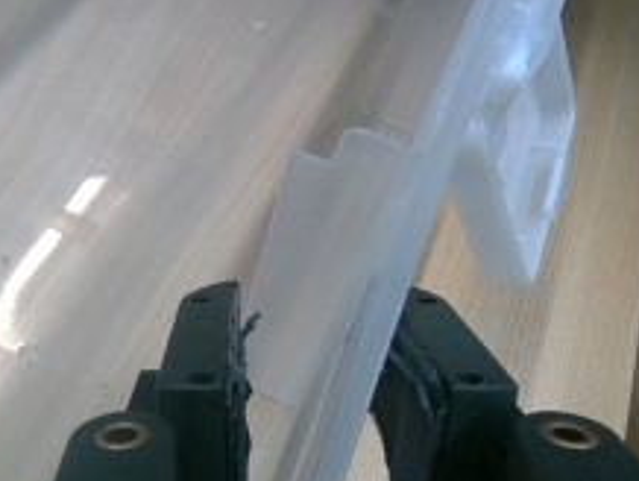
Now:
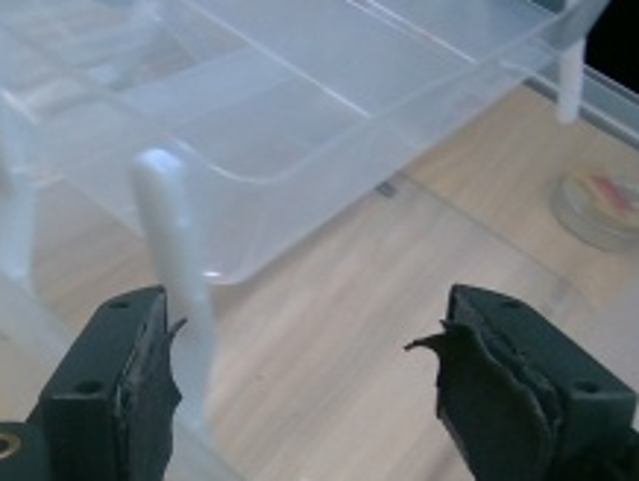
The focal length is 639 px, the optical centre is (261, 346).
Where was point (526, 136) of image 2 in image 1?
out of view
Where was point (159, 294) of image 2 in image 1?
on the gripper
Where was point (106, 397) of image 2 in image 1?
on the gripper
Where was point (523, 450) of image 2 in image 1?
on the gripper
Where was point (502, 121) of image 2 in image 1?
out of view
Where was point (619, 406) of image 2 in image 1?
on the gripper
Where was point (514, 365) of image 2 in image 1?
on the gripper
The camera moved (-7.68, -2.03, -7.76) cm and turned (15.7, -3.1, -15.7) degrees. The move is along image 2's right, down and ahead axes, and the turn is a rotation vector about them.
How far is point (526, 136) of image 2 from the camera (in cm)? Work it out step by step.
In image 1: out of view, so can't triangulate
Depth: about 49.8 cm
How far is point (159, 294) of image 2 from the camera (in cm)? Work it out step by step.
In image 1: it moves with the camera, so can't triangulate
Depth: about 11.9 cm
